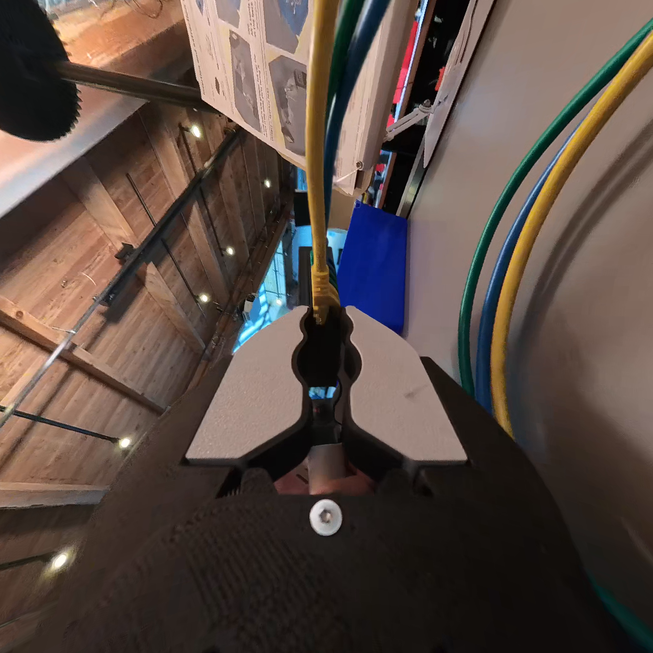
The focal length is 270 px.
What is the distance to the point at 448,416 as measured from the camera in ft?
0.242

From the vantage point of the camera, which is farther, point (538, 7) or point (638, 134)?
point (538, 7)

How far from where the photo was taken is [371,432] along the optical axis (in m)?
0.069

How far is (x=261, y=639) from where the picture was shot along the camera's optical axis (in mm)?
38

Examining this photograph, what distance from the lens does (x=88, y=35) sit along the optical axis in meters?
1.887

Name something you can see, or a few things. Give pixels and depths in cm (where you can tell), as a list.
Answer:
- printed poster board (254, 71): 44.2 cm
- blue bin (375, 268): 41.3 cm
- yellow ethernet cord (319, 287)

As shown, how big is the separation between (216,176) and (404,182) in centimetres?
426.6

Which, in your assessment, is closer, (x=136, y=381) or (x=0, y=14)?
(x=0, y=14)

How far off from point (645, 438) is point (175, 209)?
13.514 ft

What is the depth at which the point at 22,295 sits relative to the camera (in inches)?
93.17

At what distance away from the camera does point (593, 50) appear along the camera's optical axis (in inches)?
4.93

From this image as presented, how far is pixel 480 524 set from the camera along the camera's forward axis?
1.95 inches

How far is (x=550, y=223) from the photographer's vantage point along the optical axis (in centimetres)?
12.8

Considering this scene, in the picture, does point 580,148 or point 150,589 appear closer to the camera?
point 150,589

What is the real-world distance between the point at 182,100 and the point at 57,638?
1.095 m

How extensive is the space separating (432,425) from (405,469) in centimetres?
1.4

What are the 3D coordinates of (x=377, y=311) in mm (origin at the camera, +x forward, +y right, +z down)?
(362, 67, -20)

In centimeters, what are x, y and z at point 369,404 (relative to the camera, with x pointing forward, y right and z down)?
(7.7, 1.2, 2.2)
